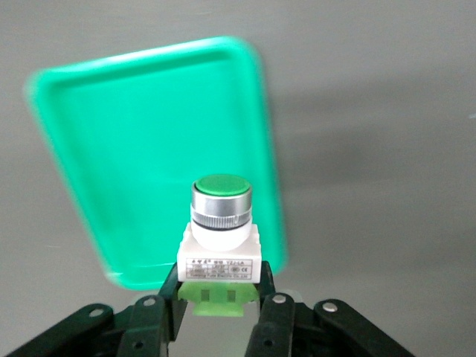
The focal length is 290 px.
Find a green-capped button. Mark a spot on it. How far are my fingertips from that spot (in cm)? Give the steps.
Where the fingertips would meet: at (222, 290), depth ≈ 16.4 cm
Green-capped button: at (213, 185), depth ≈ 13.4 cm
Ahead = object depth − fingertip depth = 13.4 − 16.4 = -3.0 cm
Right of the fingertips ≈ -0.2 cm
Down from the fingertips ≈ -6.0 cm
Distance = √(ahead² + right² + down²) = √((-3.0)² + (-0.2)² + (-6.0)²) = 6.7 cm
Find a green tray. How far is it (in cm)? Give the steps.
Position in the image: (137, 124)
Edges: (66, 181), (272, 150)
Span in the image = √((272 − 66)² + (181 − 150)²) = 208 px
True span ≈ 28.2 cm
Depth = focal length × true span ÷ span in the image = 290 × 28.2 ÷ 208 = 39.3 cm
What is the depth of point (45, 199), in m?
0.429
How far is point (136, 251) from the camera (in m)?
0.461
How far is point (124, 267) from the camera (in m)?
0.455
